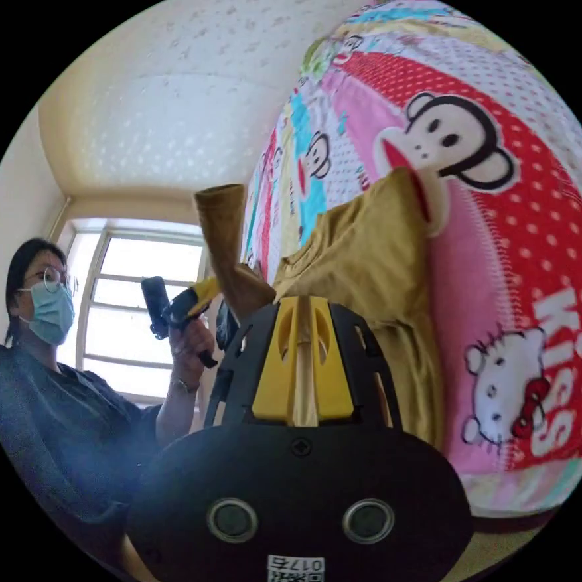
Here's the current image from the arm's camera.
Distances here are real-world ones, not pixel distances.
Length of the straight line joining the spot at pixel column 350, row 385 and the spot at pixel column 233, row 167? Answer in a sentence.
Answer:
distance from the spot at pixel column 350, row 385 to the spot at pixel column 233, row 167 is roughly 1.71 m
how far away is the spot at pixel column 142, row 255 from the camera in this shot
Answer in a sentence.
Answer:
The spot at pixel column 142, row 255 lies at roughly 1.50 m from the camera.
What is the Euclidean distance between the spot at pixel column 227, row 181 and the spot at pixel column 172, row 256? Answer in a sentence.
Answer:
The distance from the spot at pixel column 227, row 181 to the spot at pixel column 172, row 256 is 0.88 m.
